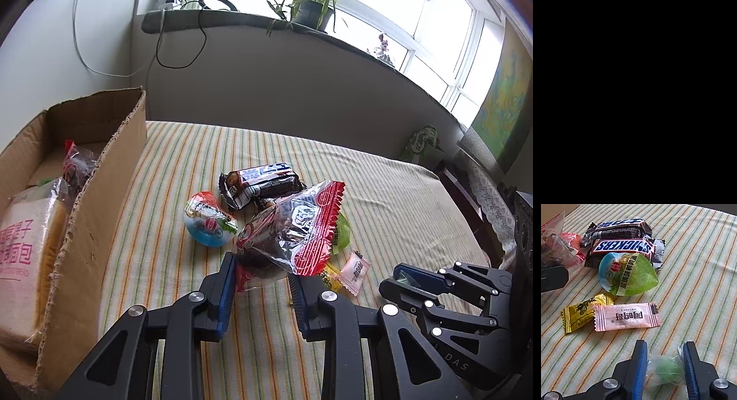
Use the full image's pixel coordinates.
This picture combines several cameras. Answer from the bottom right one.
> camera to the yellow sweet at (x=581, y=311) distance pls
0.152m
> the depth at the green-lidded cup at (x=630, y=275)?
0.161m
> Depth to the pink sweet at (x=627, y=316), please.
0.144m
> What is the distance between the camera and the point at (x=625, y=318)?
0.144m
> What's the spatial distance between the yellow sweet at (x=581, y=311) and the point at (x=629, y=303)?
0.040m
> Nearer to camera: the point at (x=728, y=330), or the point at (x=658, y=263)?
the point at (x=728, y=330)
